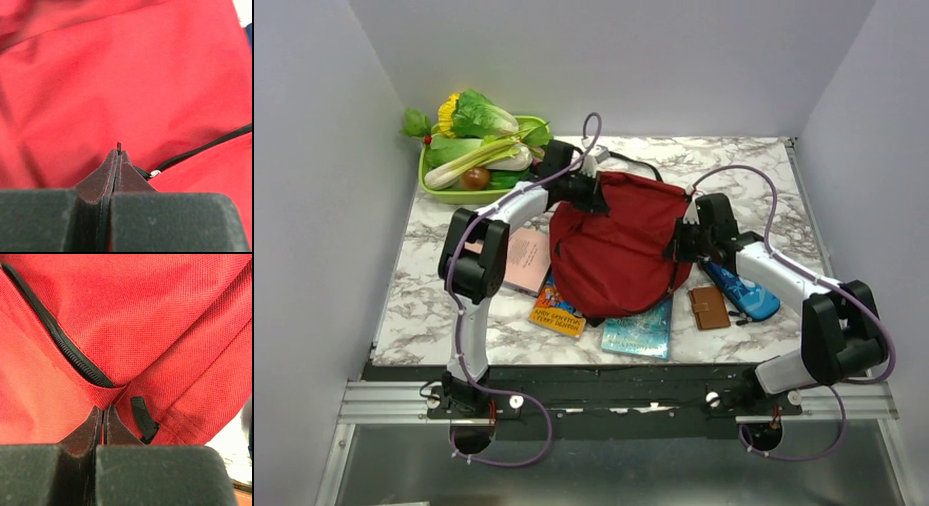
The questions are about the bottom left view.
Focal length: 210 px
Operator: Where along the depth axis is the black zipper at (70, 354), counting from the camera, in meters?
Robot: Depth: 0.130 meters.
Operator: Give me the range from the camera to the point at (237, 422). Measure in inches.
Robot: Estimated at 7.4 inches.
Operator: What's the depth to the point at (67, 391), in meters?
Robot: I'd estimate 0.166 meters.
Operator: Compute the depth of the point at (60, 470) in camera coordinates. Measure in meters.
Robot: 0.040 meters from the camera.
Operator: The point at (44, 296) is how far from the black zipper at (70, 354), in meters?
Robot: I'd say 0.052 meters.
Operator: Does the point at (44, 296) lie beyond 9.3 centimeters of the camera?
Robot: yes
